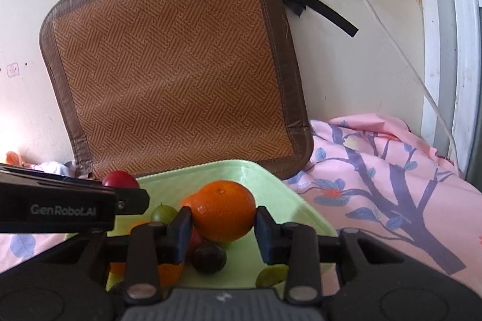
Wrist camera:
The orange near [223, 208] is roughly 3 cm across.
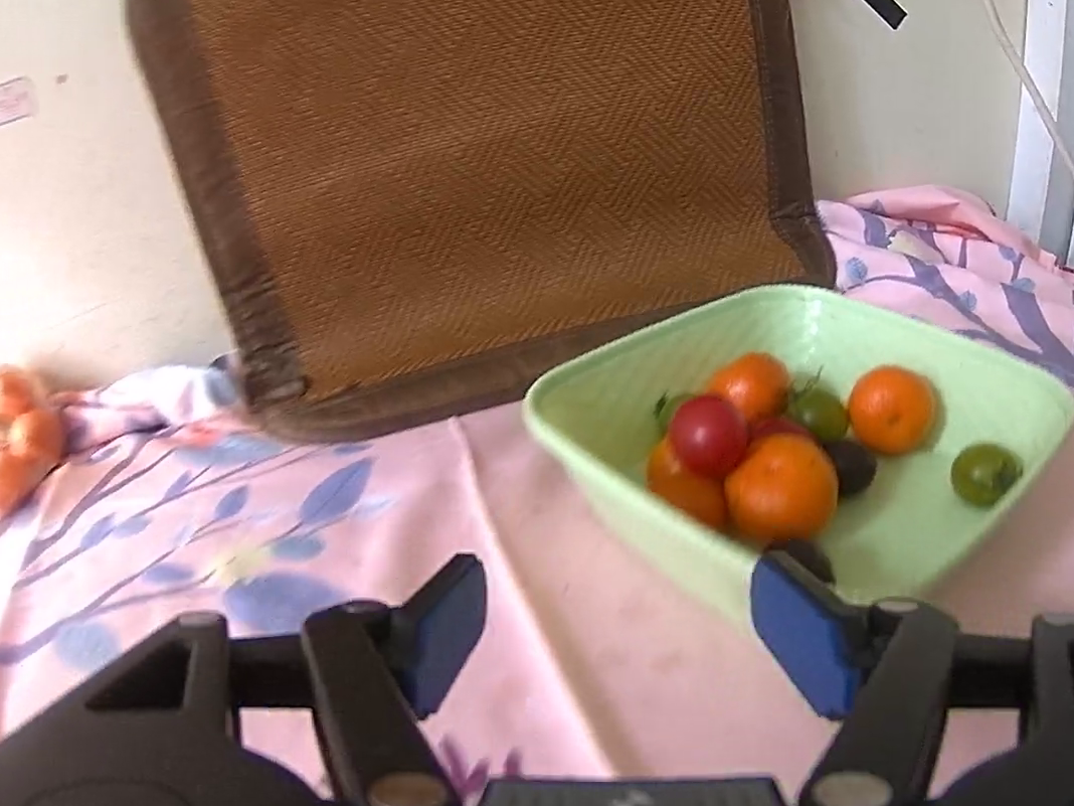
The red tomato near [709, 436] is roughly 3 cm across.
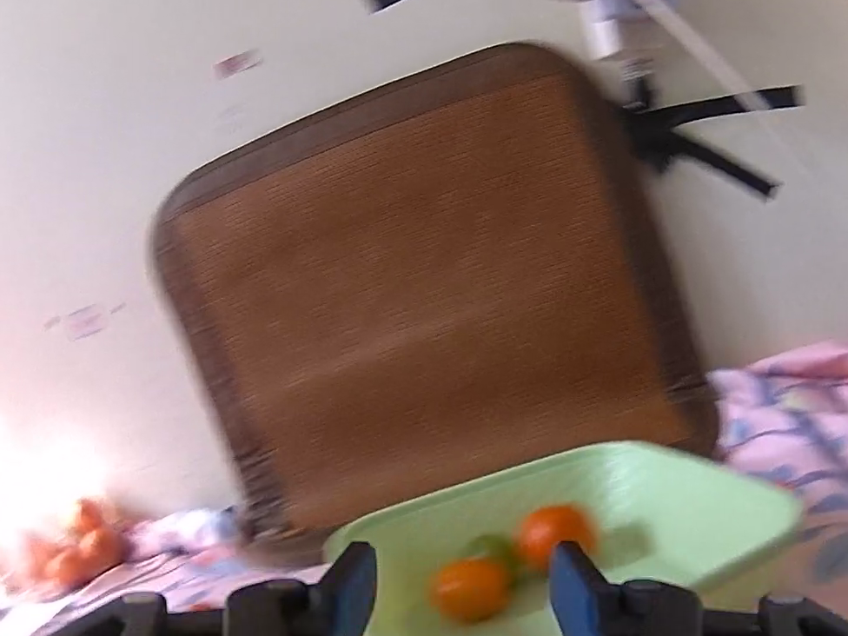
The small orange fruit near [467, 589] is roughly 4 cm across.
